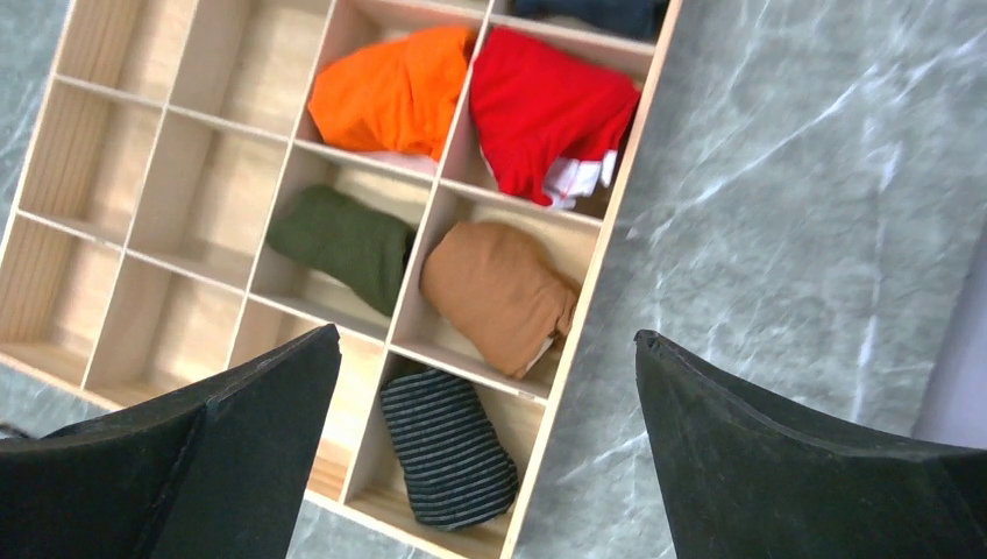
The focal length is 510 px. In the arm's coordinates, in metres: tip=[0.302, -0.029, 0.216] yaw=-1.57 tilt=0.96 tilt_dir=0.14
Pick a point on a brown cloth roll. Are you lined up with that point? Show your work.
Brown cloth roll: pixel (495, 288)
Spot straight below the gripper: (545, 329)
Offset right in the image ≈ -0.031 m
Offset up in the image ≈ 0.025 m
Image right, in the arm's axes = (cos(yaw), sin(yaw)) = (cos(-1.57), sin(-1.57)) = (0.001, -1.000)
Image up, in the arm's axes = (-sin(yaw), cos(yaw)) = (1.000, 0.001)
Move = offset right · image right + offset up · image up = -0.031 · (0.001, -1.000) + 0.025 · (1.000, 0.001) = (0.025, 0.031) m
Goal = tip + move = (0.302, -0.029) + (0.025, 0.031) = (0.327, 0.002) m
Length of the move = √(0.025² + 0.031²) = 0.040 m
Lined up (within 0.02 m)? 0.040 ≥ 0.02, so no
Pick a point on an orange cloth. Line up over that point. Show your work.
Orange cloth: pixel (385, 93)
Spot straight below the gripper: (545, 329)
Offset right in the image ≈ -0.103 m
Offset up in the image ≈ 0.152 m
Image right, in the arm's axes = (cos(yaw), sin(yaw)) = (cos(-1.57), sin(-1.57)) = (0.001, -1.000)
Image up, in the arm's axes = (-sin(yaw), cos(yaw)) = (1.000, 0.001)
Move = offset right · image right + offset up · image up = -0.103 · (0.001, -1.000) + 0.152 · (1.000, 0.001) = (0.152, 0.103) m
Goal = tip + move = (0.302, -0.029) + (0.152, 0.103) = (0.454, 0.074) m
Length of the move = √(0.152² + 0.103²) = 0.184 m
Lined up already (within 0.02 m)? 0.184 ≥ 0.02, so no
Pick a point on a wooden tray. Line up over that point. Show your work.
Wooden tray: pixel (153, 296)
Spot straight below the gripper: (545, 329)
Offset right in the image ≈ -0.319 m
Offset up in the image ≈ 0.023 m
Image right, in the arm's axes = (cos(yaw), sin(yaw)) = (cos(-1.57), sin(-1.57)) = (0.001, -1.000)
Image up, in the arm's axes = (-sin(yaw), cos(yaw)) = (1.000, 0.001)
Move = offset right · image right + offset up · image up = -0.319 · (0.001, -1.000) + 0.023 · (1.000, 0.001) = (0.023, 0.319) m
Goal = tip + move = (0.302, -0.029) + (0.023, 0.319) = (0.325, 0.290) m
Length of the move = √(0.023² + 0.319²) = 0.320 m
Lined up already (within 0.02 m)? 0.320 ≥ 0.02, so no
